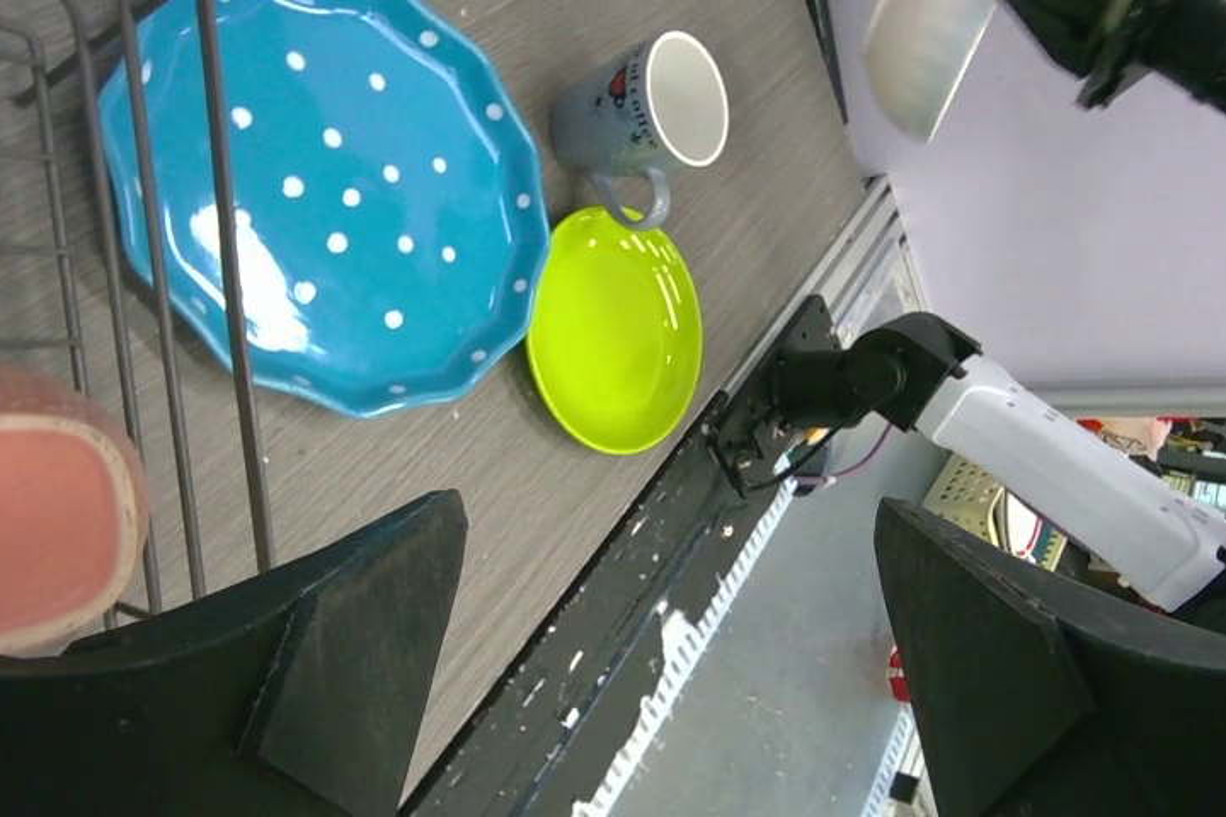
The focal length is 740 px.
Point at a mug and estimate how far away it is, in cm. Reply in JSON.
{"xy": [641, 114], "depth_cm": 37.3}
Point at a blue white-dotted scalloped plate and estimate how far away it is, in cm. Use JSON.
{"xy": [385, 157], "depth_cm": 34.5}
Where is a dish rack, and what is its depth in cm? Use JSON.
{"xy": [40, 259], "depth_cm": 25.5}
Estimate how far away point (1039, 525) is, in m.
0.932
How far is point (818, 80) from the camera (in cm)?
67.7
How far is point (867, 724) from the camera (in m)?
0.742
